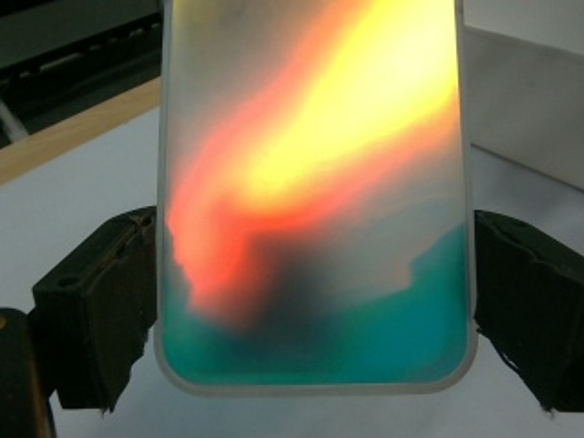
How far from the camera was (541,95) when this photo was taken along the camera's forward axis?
27.7 centimetres

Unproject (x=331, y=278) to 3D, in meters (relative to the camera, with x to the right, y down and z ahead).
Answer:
(0.008, 0.013, 0.085)

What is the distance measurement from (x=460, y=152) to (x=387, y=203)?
0.019m

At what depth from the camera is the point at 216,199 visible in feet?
0.281

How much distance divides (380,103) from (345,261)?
35 millimetres

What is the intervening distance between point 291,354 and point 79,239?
25.9 centimetres

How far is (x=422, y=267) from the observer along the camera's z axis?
85 mm

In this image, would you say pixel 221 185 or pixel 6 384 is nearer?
pixel 6 384

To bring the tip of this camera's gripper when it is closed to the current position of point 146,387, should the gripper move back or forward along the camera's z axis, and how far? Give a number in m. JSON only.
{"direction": "forward", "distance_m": 0.099}

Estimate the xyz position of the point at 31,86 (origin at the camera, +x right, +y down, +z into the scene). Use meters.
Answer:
(-1.192, -0.607, 1.755)

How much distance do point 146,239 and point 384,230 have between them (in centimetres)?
5.1

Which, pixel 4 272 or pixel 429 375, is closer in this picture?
pixel 429 375

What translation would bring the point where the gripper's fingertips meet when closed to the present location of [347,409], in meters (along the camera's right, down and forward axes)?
(0.023, 0.090, 0.088)

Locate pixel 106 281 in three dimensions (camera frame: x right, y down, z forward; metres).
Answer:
(-0.033, 0.011, 0.069)

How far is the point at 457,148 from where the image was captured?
86 millimetres

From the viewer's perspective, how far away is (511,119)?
30.1 centimetres

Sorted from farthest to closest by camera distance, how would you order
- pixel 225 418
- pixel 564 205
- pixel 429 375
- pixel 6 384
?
1. pixel 564 205
2. pixel 225 418
3. pixel 429 375
4. pixel 6 384

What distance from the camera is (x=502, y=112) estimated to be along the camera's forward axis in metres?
0.303

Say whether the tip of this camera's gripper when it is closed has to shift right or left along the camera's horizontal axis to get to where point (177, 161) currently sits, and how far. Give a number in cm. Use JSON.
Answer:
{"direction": "left", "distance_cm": 3.0}

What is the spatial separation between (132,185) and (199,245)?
0.881ft

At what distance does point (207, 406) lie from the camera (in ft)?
0.675

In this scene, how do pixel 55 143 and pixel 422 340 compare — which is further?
pixel 55 143

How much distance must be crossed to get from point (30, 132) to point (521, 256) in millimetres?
1837

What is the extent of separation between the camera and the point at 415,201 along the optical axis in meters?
0.086

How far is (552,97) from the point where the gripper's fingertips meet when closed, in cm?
24.9

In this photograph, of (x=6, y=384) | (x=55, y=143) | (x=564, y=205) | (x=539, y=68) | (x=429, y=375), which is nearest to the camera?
(x=6, y=384)

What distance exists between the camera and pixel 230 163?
0.086 meters
